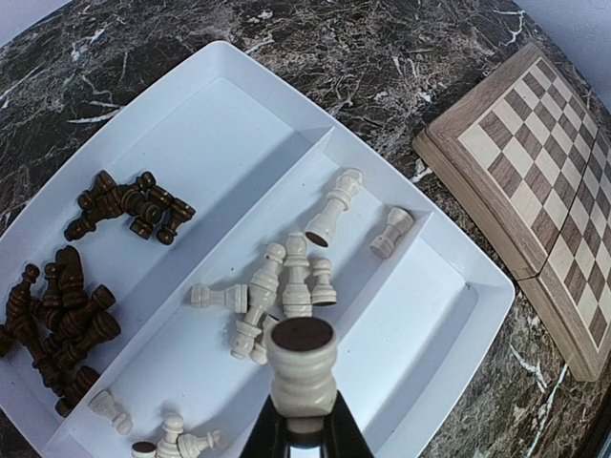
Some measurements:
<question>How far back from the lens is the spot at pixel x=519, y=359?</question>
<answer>About 8.3in.</answer>
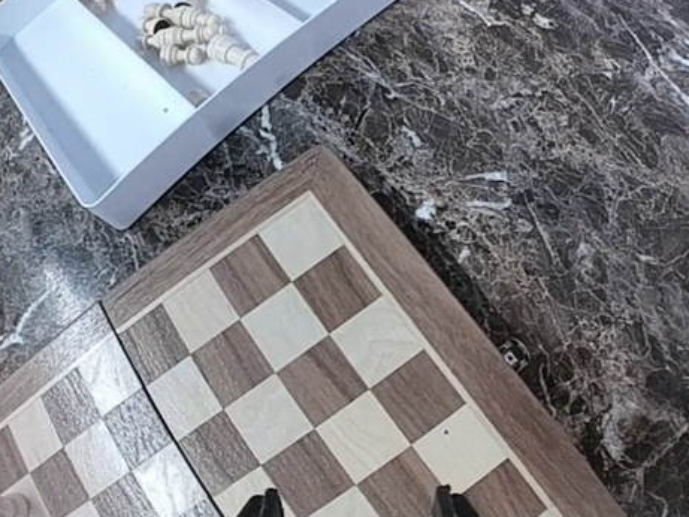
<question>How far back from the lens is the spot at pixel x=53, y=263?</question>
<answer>About 11.2in.</answer>
